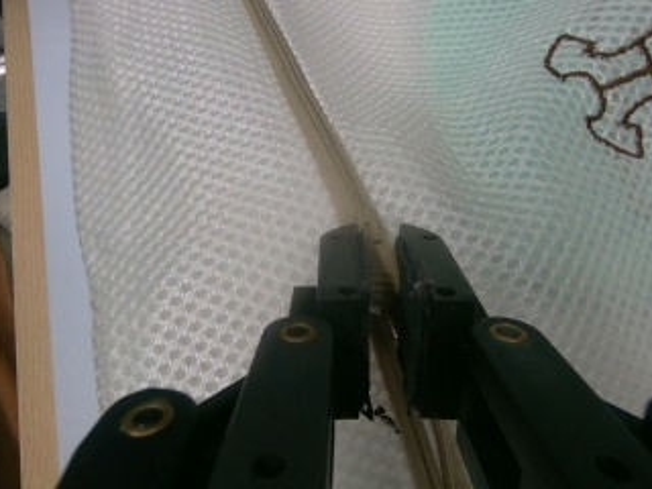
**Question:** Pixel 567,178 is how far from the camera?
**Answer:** approx. 13.6 centimeters

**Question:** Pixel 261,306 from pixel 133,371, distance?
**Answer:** approx. 3.6 centimeters

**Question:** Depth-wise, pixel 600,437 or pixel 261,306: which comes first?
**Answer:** pixel 600,437

